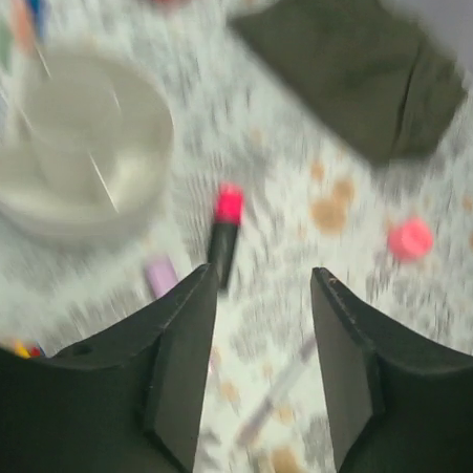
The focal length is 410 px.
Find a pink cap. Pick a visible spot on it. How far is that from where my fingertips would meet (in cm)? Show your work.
Where the fingertips would meet: pixel (262, 274), depth ~ 14.9 cm
Pink cap: pixel (411, 239), depth ~ 45.4 cm
Ahead = object depth - fingertip depth = 45.4 - 14.9 = 30.5 cm
Right of the fingertips ~ 16.2 cm
Down from the fingertips ~ -0.2 cm
Distance = sqrt(ahead**2 + right**2 + down**2) = sqrt(30.5**2 + 16.2**2 + (-0.2)**2) = 34.5 cm
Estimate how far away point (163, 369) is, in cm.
7.8
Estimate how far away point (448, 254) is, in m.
0.503
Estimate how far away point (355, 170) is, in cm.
49.7
